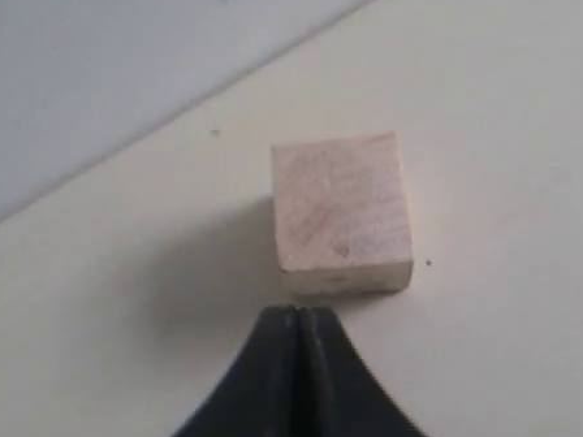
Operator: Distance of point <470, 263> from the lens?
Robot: Seen from the camera, point <470, 263> lies at a depth of 21.9 cm.
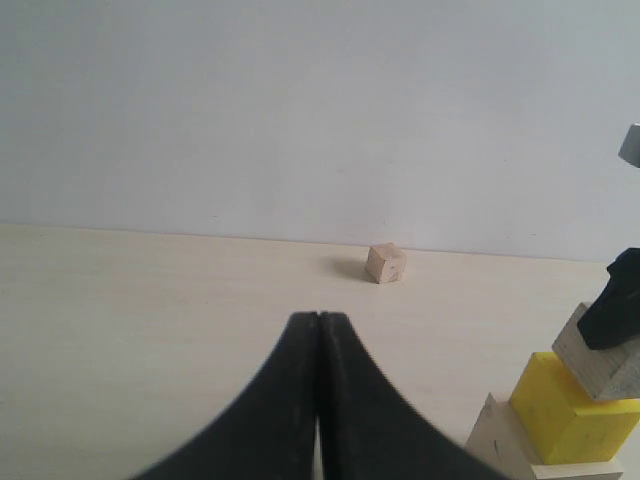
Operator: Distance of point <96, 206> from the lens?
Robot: Seen from the camera, point <96, 206> lies at a depth of 68.7 cm.
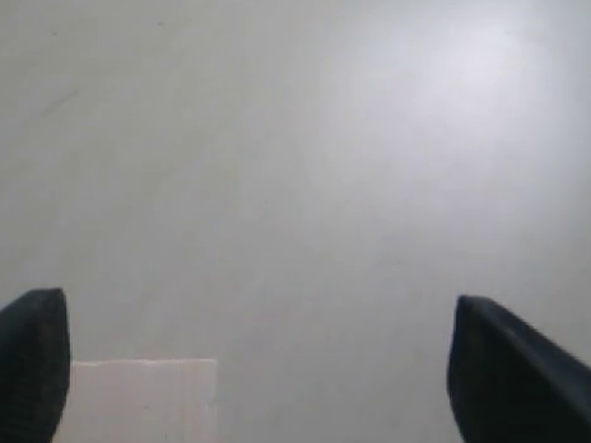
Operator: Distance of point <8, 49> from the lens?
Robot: Seen from the camera, point <8, 49> lies at a depth of 44.8 cm.
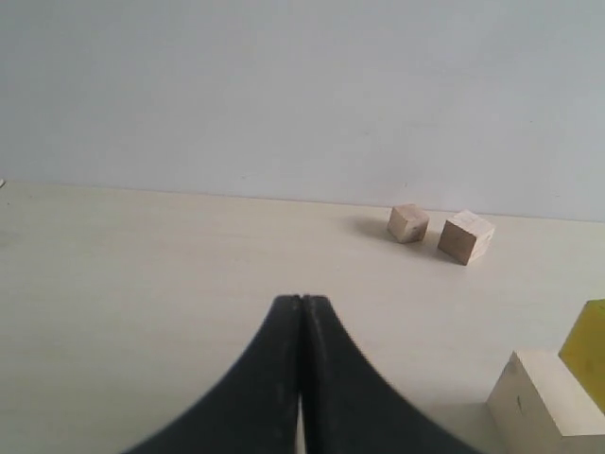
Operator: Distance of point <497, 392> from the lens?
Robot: Seen from the camera, point <497, 392> lies at a depth of 44.3 cm.
